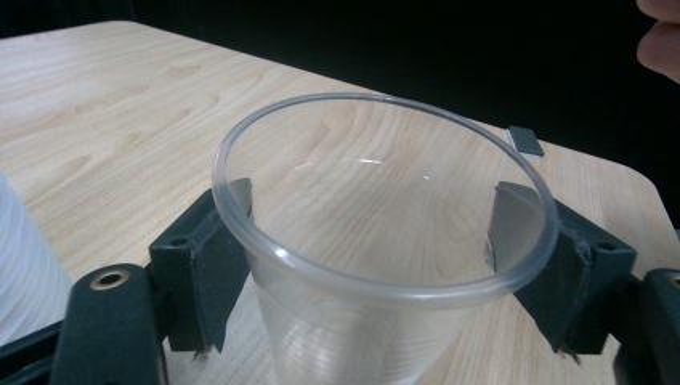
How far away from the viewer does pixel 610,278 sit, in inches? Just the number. 2.5
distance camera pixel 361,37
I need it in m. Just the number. 0.757
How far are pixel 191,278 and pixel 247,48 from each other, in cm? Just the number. 109.8
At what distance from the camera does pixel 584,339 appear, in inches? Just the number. 2.8
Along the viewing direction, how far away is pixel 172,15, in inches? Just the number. 48.7
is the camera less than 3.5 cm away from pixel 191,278 no
